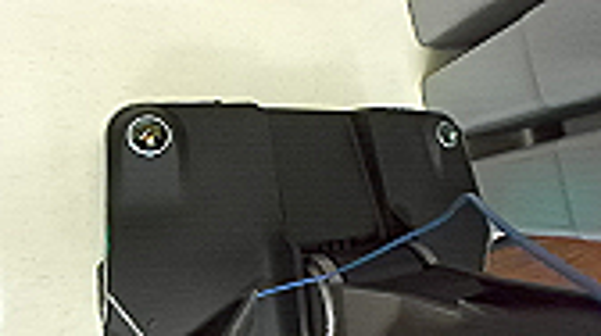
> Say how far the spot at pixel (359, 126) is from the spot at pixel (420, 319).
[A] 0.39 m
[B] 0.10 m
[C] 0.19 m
A
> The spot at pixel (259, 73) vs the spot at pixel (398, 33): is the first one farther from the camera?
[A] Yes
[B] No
B
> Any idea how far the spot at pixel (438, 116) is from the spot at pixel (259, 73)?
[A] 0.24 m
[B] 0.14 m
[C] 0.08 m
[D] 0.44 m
D
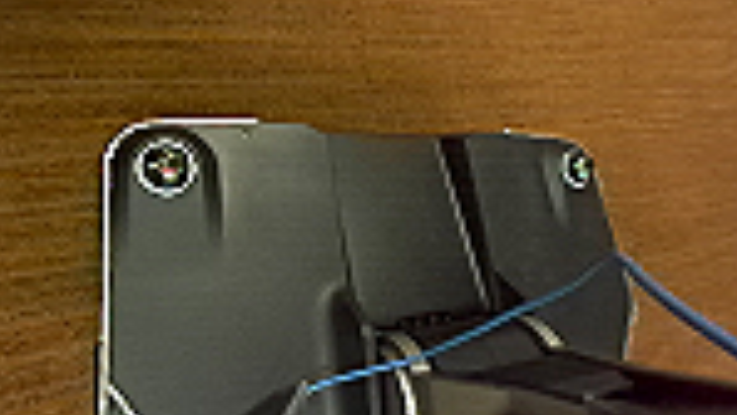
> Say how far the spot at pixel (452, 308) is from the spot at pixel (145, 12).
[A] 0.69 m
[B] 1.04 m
A
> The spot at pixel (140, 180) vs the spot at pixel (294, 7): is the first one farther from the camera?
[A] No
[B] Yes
A
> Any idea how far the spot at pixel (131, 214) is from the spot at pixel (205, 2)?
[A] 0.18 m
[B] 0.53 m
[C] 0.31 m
B
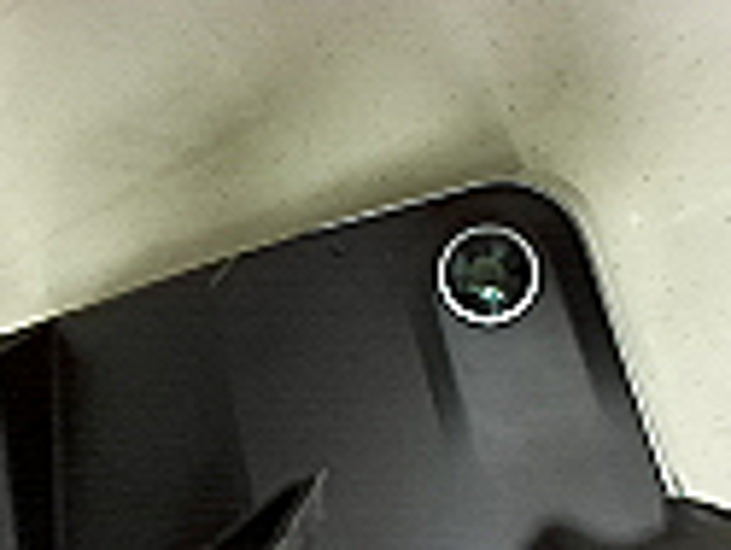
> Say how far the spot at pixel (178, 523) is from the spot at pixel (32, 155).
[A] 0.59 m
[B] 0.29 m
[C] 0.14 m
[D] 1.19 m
A
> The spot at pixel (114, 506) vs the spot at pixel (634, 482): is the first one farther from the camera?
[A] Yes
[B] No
A
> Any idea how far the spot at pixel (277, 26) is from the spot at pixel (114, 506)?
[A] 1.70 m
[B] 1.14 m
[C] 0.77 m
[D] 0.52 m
D
